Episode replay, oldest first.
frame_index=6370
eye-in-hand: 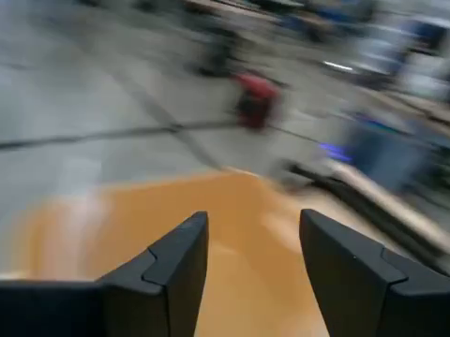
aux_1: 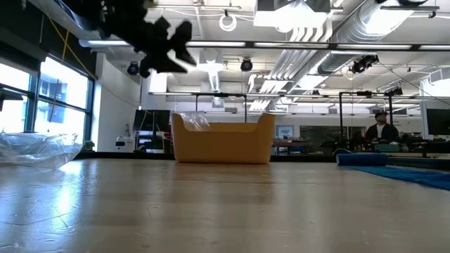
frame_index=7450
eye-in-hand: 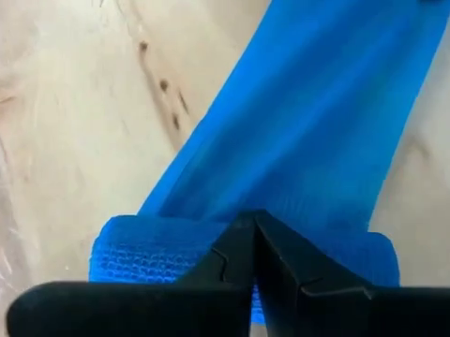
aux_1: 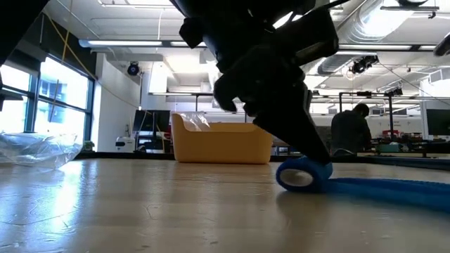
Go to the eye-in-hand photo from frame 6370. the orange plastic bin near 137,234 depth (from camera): 0.35 m
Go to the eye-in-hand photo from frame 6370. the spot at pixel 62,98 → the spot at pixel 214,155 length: 1.33 m
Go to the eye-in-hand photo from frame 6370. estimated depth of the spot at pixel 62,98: 2.47 m
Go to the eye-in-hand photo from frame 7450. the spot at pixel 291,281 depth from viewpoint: 0.06 m
